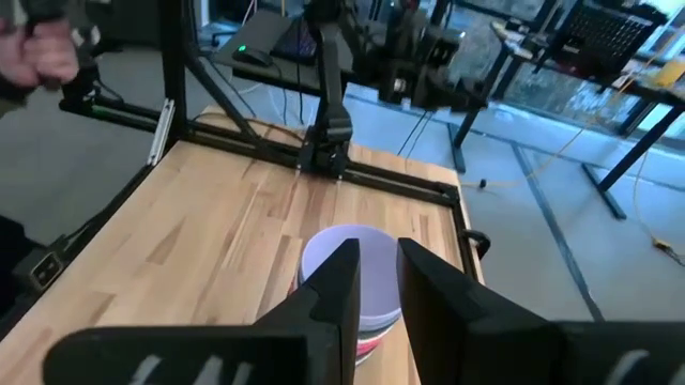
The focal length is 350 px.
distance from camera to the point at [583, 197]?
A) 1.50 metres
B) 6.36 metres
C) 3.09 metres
C)

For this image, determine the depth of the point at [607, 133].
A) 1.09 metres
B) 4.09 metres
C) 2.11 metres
B)

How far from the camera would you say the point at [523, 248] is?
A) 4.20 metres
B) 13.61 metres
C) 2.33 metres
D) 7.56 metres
C)

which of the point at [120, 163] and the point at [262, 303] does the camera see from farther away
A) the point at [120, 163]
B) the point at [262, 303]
A)

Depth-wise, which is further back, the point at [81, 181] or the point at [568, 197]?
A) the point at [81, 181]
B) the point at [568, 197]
B)

